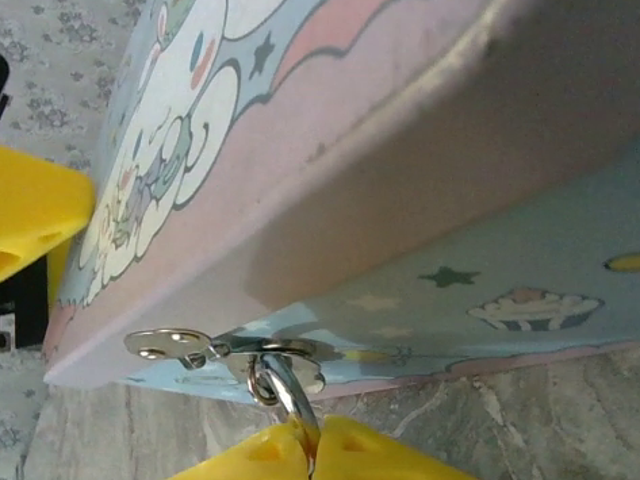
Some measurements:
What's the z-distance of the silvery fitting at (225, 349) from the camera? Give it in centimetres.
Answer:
~9.6 cm
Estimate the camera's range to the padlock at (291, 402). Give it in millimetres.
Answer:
~89 mm
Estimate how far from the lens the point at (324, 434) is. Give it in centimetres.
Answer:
~8.5 cm
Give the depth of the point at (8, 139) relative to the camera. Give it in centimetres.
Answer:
~63.1 cm
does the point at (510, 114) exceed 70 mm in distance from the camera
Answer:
Nope
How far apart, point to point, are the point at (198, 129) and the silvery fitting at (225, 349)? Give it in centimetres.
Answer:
~4.1 cm
